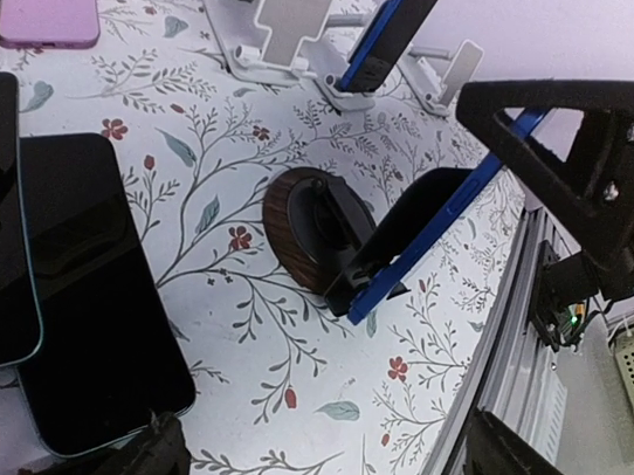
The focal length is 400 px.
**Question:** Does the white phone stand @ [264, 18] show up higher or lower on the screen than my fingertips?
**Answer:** higher

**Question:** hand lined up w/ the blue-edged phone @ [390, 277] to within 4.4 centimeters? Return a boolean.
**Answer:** true

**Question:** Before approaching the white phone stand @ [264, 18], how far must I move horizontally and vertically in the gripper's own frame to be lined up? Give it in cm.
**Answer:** 4.4 centimeters to the left, 11.7 centimeters up

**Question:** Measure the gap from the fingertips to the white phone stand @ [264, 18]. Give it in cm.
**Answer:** 26.4 centimeters

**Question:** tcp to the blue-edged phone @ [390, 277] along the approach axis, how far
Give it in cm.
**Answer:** 9.9 centimeters

